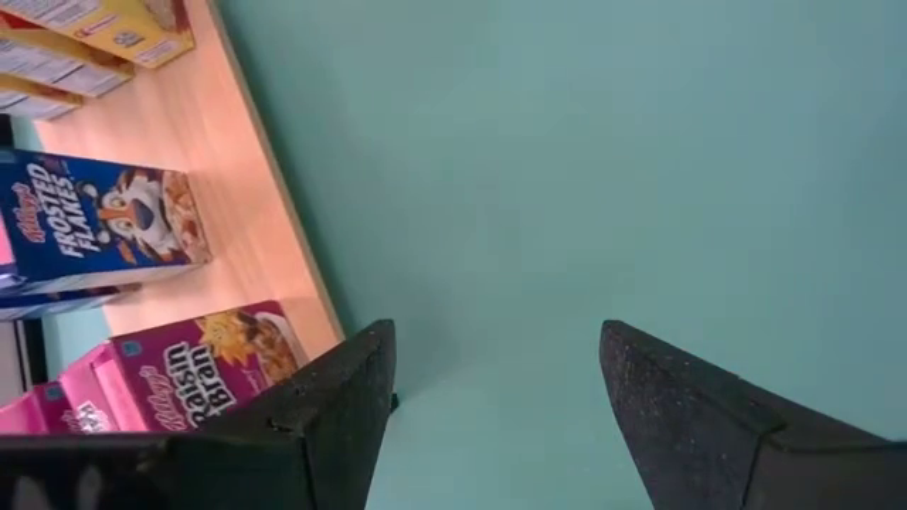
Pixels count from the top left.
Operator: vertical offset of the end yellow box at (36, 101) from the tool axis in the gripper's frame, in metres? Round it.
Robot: up by 0.05 metres
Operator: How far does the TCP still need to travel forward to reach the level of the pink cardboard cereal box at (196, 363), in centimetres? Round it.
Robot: 11 centimetres
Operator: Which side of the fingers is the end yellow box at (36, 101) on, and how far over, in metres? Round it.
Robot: left by 0.33 metres
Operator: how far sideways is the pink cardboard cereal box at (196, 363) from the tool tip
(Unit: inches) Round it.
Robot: left by 6 inches
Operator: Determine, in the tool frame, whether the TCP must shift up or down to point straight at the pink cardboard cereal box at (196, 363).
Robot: down
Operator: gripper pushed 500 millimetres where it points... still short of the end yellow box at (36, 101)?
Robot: no
